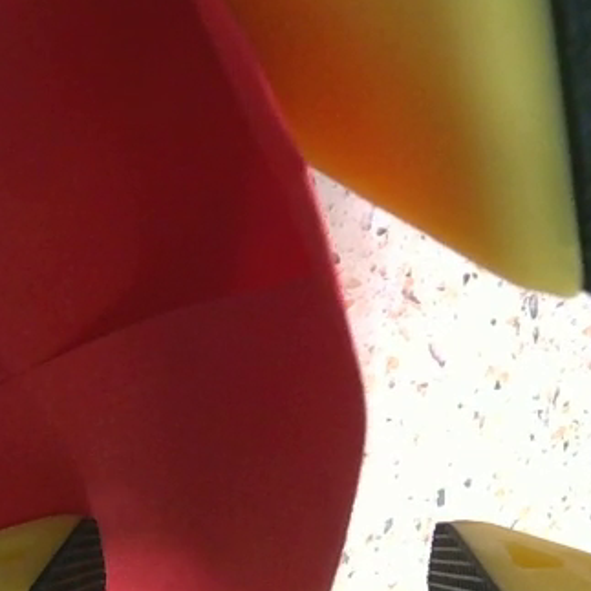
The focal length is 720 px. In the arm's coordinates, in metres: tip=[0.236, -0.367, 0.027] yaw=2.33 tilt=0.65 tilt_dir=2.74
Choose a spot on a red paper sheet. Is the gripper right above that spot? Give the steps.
Red paper sheet: pixel (99, 172)
Spot straight below the gripper: (230, 522)
Offset right in the image ≈ -0.015 m
Offset up in the image ≈ 0.048 m
Image right, in the arm's axes = (cos(yaw), sin(yaw)) = (cos(2.33), sin(2.33)) = (-0.688, 0.725)
Image up, in the arm's axes = (-sin(yaw), cos(yaw)) = (-0.725, -0.688)
Move = offset right * image right + offset up * image up = -0.015 * (-0.688, 0.725) + 0.048 * (-0.725, -0.688) = (-0.024, -0.044) m
New position = tip + move = (0.236, -0.367) + (-0.024, -0.044) = (0.212, -0.411) m
Distance to move = sqrt((-0.024)^2 + (-0.044)^2) = 0.050 m
Lined up (within 0.02 m)? 0.050 >= 0.02, so no
